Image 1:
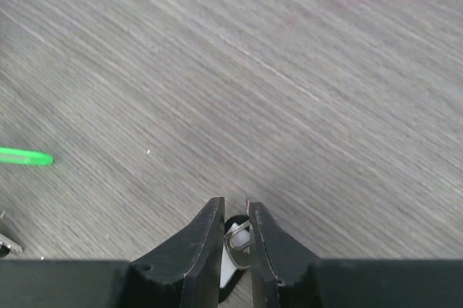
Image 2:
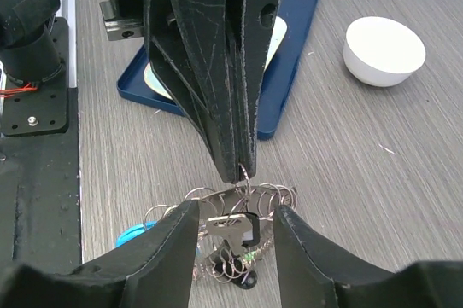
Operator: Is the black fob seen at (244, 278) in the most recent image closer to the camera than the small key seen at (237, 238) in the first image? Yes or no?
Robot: no
